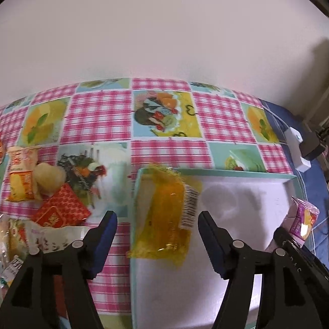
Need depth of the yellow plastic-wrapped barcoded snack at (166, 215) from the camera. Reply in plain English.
In camera coordinates, the yellow plastic-wrapped barcoded snack at (166, 215) has a depth of 13.8 cm.
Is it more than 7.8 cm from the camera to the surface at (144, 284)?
yep
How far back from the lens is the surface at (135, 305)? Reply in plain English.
The camera's distance to the surface at (135, 305) comes out to 10.9 cm.
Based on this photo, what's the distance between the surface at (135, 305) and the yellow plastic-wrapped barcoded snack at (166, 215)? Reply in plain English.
The surface at (135, 305) and the yellow plastic-wrapped barcoded snack at (166, 215) sit about 10.6 cm from each other.
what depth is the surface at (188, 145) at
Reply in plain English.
The photo places the surface at (188, 145) at a depth of 24.2 cm.
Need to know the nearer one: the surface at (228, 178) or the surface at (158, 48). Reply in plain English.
Looking at the surface at (228, 178) and the surface at (158, 48), the camera sits closer to the surface at (228, 178).
